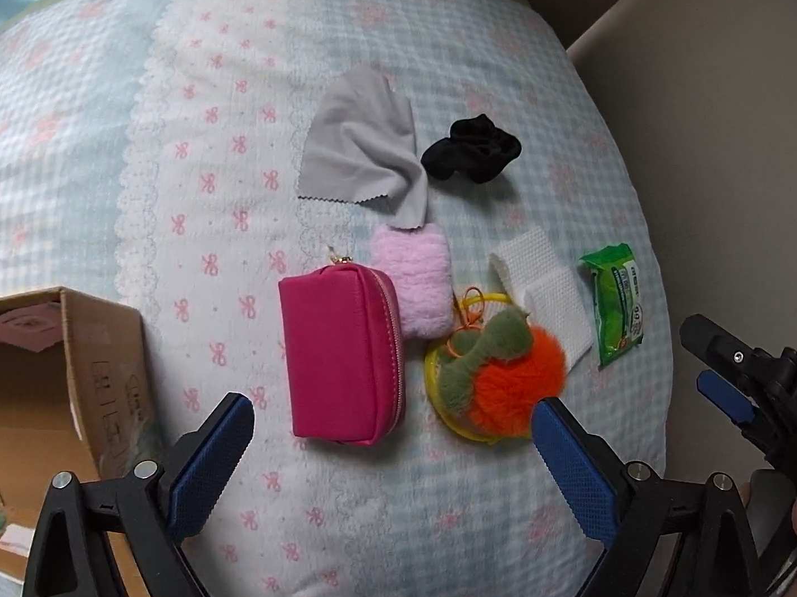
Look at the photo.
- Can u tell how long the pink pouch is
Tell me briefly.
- close to 0.099 metres
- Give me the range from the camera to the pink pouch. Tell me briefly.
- About 0.183 metres from the camera.
